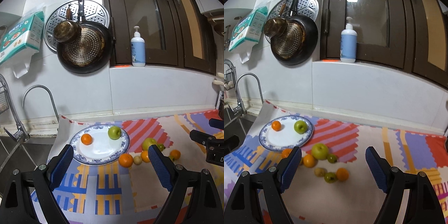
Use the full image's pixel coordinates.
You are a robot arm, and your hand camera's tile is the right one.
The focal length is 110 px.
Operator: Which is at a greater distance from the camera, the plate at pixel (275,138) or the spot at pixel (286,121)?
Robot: the spot at pixel (286,121)
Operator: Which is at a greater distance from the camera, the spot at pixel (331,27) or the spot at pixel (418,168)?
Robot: the spot at pixel (331,27)
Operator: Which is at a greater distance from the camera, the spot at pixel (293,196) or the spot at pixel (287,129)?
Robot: the spot at pixel (287,129)
